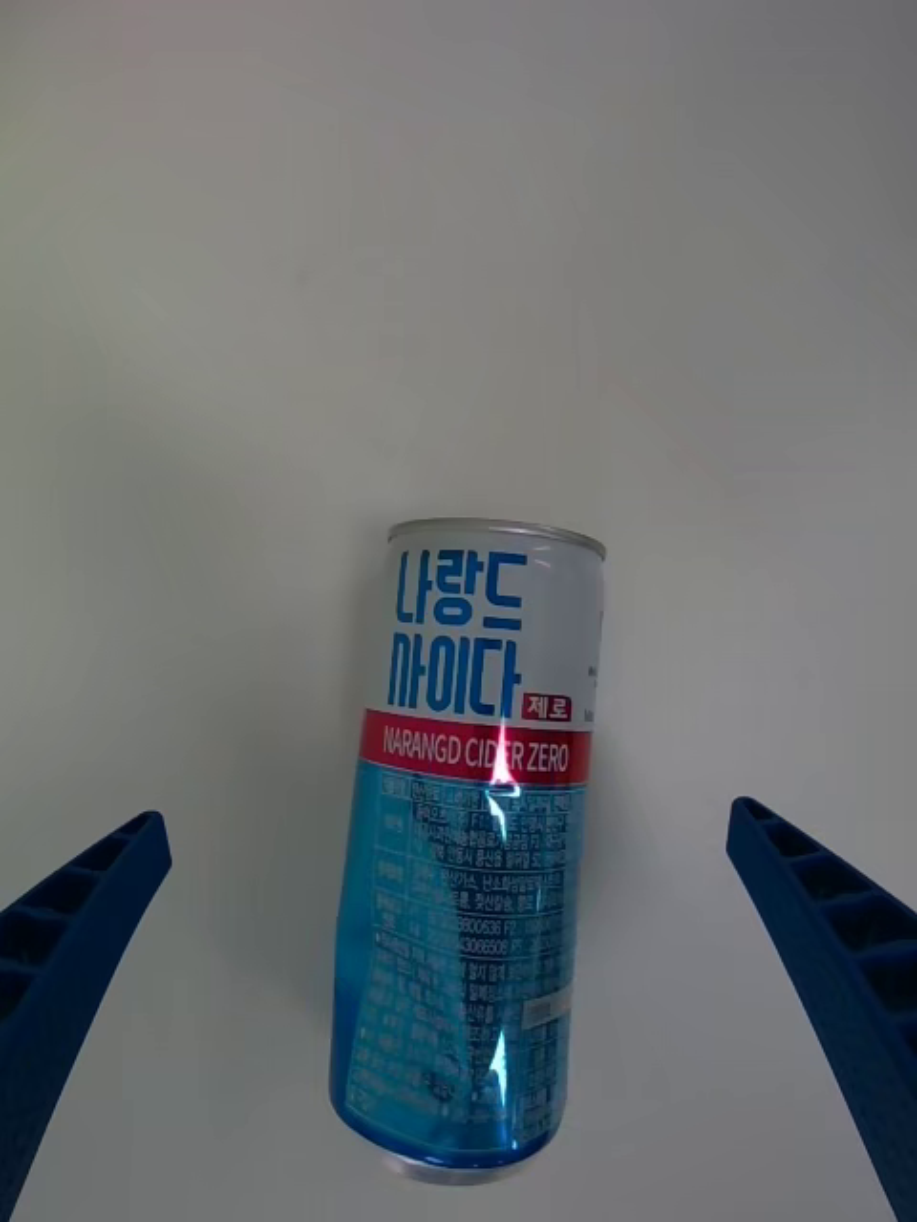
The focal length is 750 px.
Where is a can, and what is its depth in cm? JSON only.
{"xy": [474, 850], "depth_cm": 14.9}
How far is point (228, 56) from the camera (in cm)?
21.7
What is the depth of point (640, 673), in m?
0.20
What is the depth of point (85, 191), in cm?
21.2
